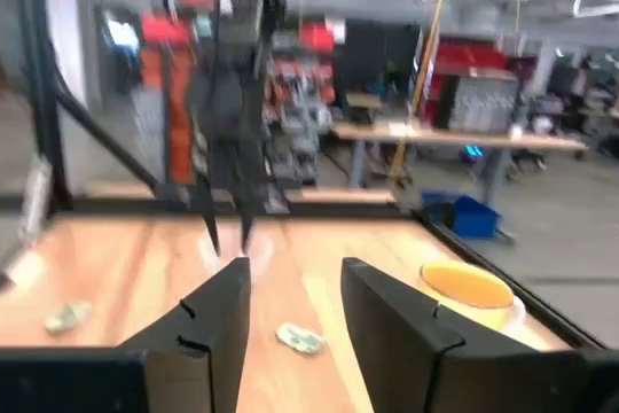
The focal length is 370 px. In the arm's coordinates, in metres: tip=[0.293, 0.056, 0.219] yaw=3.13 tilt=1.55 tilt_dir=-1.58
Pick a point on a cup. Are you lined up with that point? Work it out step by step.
Cup: at (467, 288)
Spot straight below the gripper: below the image
Gap right in the image ~ 0.221 m
Gap up in the image ~ 0.243 m
Image right, in the arm's axes = (cos(yaw), sin(yaw)) = (cos(3.13), sin(3.13)) = (-1.000, 0.012)
Image up, in the arm's axes = (-sin(yaw), cos(yaw)) = (-0.012, -1.000)
Move = gap right * image right + gap up * image up = 0.221 * (-1.000, 0.012) + 0.243 * (-0.012, -1.000) = (-0.224, -0.240) m
Target = tip + move = (0.293, 0.056) + (-0.224, -0.240) = (0.069, -0.184) m
Distance to move = sqrt((-0.224)**2 + (-0.240)**2) = 0.328 m
Lined up (within 0.02 m)? 0.328 >= 0.02, so no
